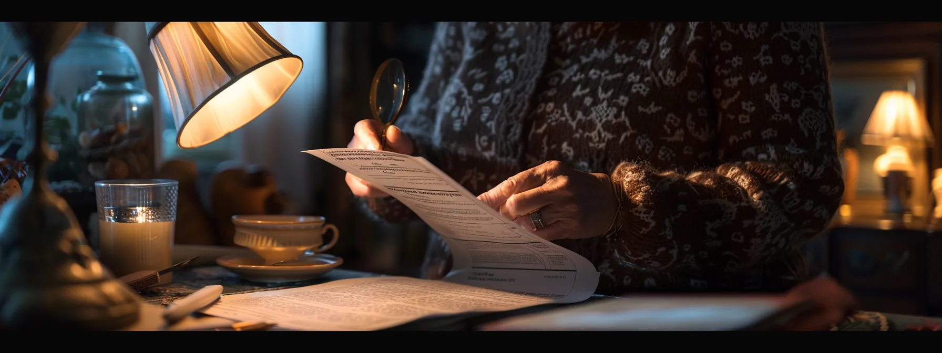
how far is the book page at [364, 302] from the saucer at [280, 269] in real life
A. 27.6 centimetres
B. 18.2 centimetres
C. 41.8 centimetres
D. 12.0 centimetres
B

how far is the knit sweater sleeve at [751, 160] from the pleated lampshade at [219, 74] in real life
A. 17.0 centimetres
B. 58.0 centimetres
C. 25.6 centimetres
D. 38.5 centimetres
B

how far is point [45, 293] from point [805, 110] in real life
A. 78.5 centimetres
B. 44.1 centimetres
A

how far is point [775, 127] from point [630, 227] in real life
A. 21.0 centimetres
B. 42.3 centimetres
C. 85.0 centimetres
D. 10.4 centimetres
A

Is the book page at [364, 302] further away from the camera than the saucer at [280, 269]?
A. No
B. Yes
A

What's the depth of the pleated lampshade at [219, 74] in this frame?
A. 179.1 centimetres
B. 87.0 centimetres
B

